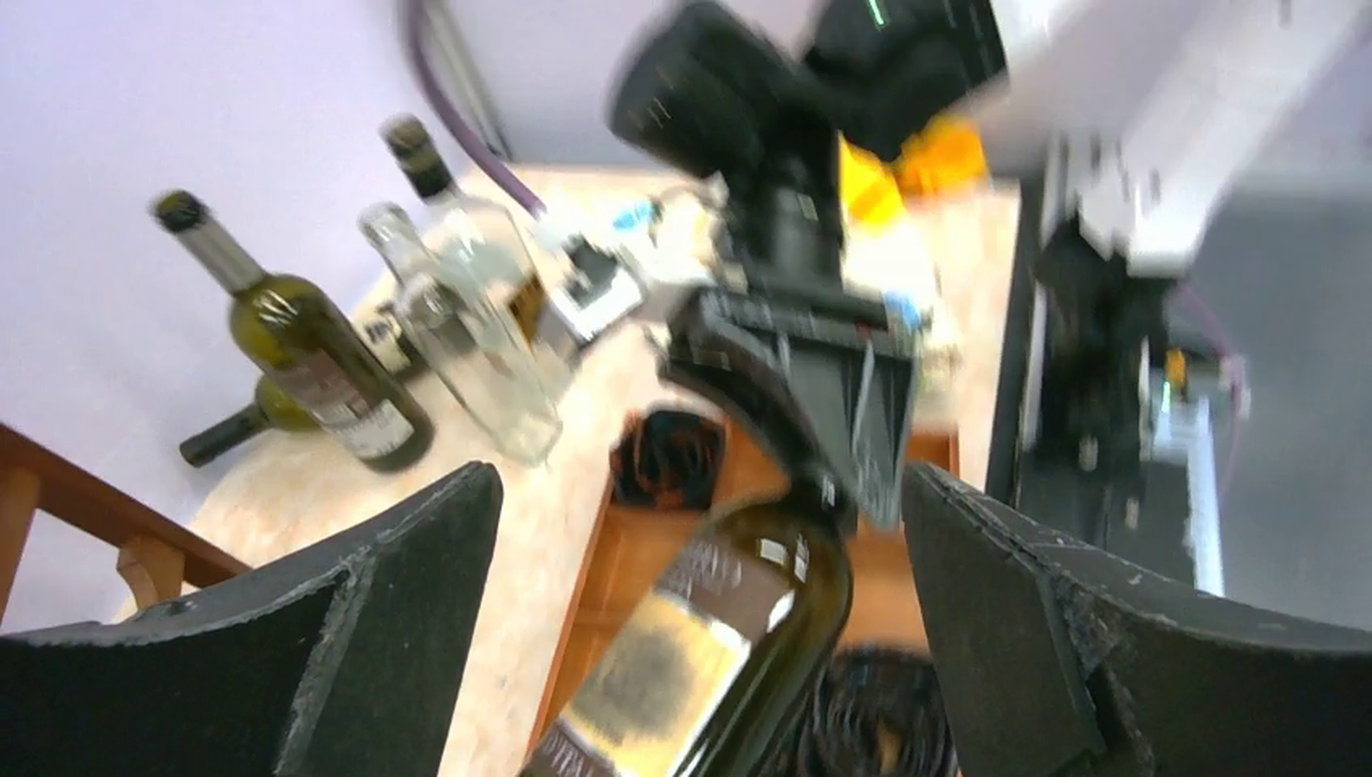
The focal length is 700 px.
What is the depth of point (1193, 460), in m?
0.512
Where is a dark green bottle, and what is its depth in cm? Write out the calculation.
Position in the image: (688, 700)
Edges: (638, 605), (795, 718)
Span in the image = √((795 − 638)² + (718 − 605)²) = 193 px
Actual span ≈ 7.3 cm
Distance from the camera = focal length × actual span ÷ span in the image = 700 × 7.3 ÷ 193 = 26.5 cm
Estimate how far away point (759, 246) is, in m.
0.318
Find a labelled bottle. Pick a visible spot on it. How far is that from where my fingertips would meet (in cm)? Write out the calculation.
Where the fingertips would meet: at (697, 479), depth ≈ 14.9 cm
Labelled bottle: at (293, 332), depth ≈ 52.2 cm
Forward = object depth − fingertip depth = 52.2 − 14.9 = 37.3 cm
Right of the fingertips ≈ -30.3 cm
Down from the fingertips ≈ -6.1 cm
Distance = √(forward² + right² + down²) = √(37.3² + (-30.3)² + (-6.1)²) = 48.4 cm
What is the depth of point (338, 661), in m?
0.084
